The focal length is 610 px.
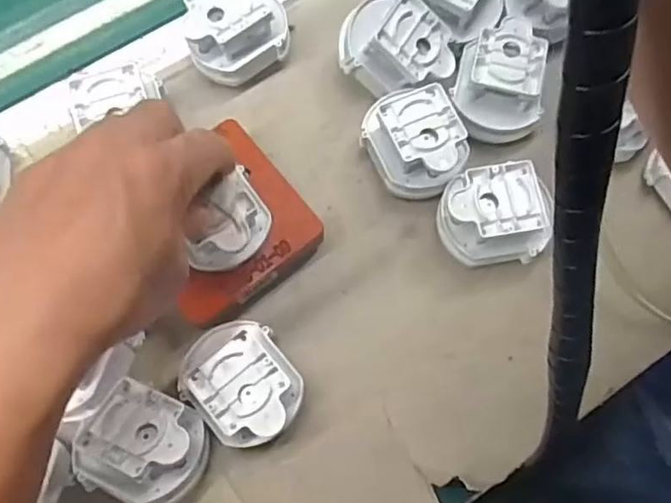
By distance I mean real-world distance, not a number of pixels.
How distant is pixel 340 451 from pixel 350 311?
0.285ft

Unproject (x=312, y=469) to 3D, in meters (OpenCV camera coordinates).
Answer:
(-0.014, 0.131, 0.364)

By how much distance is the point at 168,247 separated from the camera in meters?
0.26

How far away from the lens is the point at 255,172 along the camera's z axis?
38.9 cm

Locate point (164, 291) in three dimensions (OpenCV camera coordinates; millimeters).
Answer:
(-74, 17, 265)

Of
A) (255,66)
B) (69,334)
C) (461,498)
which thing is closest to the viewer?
(69,334)

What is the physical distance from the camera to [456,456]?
364mm

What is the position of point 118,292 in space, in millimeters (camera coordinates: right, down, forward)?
(-85, 16, 240)

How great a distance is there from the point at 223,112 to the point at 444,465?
0.28 m

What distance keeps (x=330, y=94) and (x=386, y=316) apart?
0.540 feet

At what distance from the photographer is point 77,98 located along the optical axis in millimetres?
379

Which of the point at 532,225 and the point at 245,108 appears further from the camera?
the point at 245,108

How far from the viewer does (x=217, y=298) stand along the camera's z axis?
368 mm

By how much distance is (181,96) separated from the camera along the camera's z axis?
439 mm

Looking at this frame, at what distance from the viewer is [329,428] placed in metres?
0.37

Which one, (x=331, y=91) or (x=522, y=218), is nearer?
(x=522, y=218)

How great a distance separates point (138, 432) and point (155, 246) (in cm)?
12.5

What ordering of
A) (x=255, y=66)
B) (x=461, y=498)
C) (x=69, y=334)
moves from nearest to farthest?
1. (x=69, y=334)
2. (x=461, y=498)
3. (x=255, y=66)

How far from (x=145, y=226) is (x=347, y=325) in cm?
17.5

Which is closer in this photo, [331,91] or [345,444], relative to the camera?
[345,444]

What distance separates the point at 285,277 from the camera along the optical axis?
39.8 centimetres

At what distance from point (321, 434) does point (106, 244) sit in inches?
7.53

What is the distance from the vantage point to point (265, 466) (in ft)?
1.19
